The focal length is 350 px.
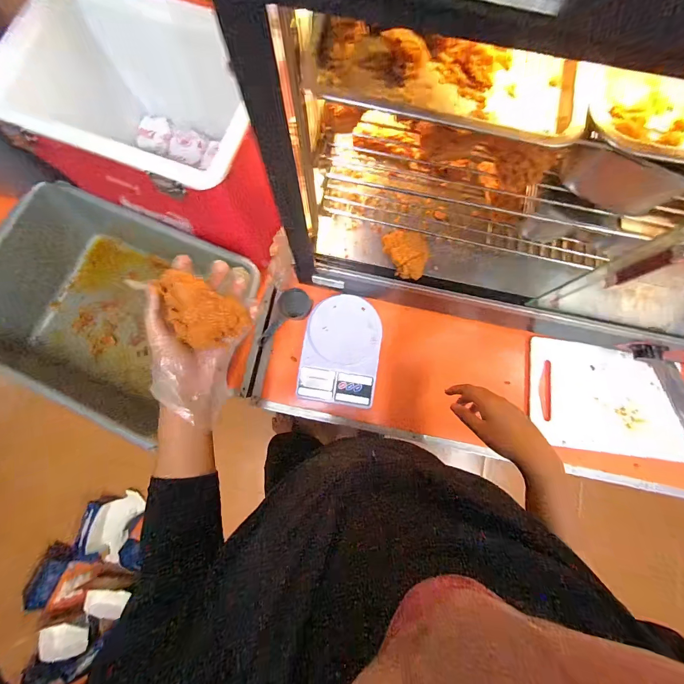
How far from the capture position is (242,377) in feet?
2.28

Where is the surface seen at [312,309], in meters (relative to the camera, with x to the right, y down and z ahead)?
(-0.061, -0.065, 0.701)

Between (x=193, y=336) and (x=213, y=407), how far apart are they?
0.323 ft

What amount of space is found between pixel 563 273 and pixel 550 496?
401 mm

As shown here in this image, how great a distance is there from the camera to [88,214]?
0.70 m

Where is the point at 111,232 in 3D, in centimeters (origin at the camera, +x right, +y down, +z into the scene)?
(-49.6, -23.6, 74.2)

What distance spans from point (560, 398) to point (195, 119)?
1.00m

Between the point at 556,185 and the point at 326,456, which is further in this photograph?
the point at 326,456

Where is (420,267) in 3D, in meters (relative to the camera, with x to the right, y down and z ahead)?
(0.131, -0.123, 0.572)

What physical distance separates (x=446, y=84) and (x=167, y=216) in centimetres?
47.1

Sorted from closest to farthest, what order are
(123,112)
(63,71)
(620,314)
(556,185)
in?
(556,185), (63,71), (123,112), (620,314)

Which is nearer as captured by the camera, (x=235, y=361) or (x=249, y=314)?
(x=249, y=314)

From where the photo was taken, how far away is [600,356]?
704mm

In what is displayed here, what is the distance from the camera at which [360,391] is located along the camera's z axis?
2.196 ft

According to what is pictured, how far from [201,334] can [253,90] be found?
10.29 inches

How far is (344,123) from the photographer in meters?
0.43

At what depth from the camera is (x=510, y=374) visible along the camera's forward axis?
2.283 ft

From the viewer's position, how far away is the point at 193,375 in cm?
41.8

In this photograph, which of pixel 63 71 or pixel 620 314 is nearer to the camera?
pixel 63 71

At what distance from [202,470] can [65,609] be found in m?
1.64

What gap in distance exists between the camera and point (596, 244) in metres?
0.56

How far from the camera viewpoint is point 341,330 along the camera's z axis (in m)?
0.68

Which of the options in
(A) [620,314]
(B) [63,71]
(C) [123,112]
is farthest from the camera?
(A) [620,314]
